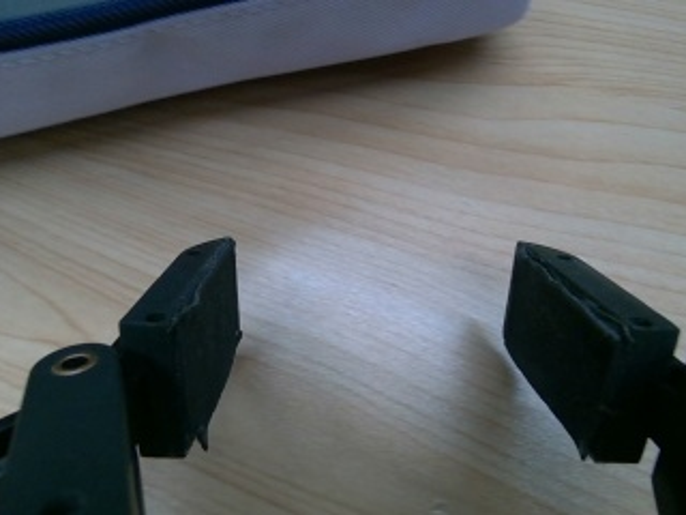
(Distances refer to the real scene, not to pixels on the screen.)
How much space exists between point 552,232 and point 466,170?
0.098ft

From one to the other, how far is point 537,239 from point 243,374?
8.5 centimetres

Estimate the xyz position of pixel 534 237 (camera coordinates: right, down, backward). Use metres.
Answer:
(0.052, -0.006, -0.128)

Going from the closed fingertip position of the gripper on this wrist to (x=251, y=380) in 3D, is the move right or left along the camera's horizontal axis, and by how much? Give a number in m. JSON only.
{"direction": "left", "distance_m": 0.027}

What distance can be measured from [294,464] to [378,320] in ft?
0.124

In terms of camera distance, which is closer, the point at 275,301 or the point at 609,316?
the point at 609,316

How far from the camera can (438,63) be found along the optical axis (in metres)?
0.162

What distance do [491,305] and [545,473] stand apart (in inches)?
1.52

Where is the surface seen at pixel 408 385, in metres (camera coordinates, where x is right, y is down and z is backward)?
(0.015, 0.029, -0.107)

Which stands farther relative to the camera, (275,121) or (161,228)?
(275,121)

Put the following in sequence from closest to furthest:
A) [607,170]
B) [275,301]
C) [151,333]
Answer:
[151,333]
[275,301]
[607,170]

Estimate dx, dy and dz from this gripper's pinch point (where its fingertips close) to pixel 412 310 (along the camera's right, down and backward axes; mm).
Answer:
(11, 7, -4)

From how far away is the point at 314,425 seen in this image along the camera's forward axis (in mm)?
102

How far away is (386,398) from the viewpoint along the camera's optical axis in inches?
4.15

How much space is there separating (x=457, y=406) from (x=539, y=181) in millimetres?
72

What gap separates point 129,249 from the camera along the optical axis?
0.403 feet

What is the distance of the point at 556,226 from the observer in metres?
0.130

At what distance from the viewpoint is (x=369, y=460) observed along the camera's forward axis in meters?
0.099

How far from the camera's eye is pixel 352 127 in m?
0.146

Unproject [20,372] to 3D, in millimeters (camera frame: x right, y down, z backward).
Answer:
(-75, 27, -106)

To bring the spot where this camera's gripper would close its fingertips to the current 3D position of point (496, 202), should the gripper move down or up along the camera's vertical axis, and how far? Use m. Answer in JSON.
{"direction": "up", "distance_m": 0.022}

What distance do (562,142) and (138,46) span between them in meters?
0.125

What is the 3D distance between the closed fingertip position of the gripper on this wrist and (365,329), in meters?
0.011

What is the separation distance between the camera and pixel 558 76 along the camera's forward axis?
160 mm

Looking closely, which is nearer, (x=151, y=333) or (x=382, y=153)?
(x=151, y=333)

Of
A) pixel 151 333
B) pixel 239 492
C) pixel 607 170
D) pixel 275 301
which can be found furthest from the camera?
pixel 607 170

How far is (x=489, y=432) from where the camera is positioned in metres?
0.102
